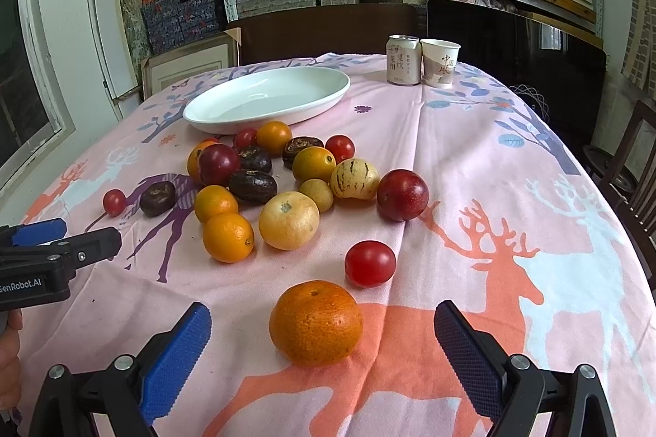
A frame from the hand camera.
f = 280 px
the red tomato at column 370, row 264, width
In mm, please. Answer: The red tomato at column 370, row 264: about 32 mm.
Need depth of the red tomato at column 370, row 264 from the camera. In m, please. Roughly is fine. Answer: About 0.16 m.
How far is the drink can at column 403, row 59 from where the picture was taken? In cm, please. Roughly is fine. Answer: Around 40 cm.
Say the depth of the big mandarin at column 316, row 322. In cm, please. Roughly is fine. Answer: Roughly 12 cm.
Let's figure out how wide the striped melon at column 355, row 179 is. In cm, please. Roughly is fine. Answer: Approximately 4 cm.
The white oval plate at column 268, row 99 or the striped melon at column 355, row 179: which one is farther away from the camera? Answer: Farther: the white oval plate
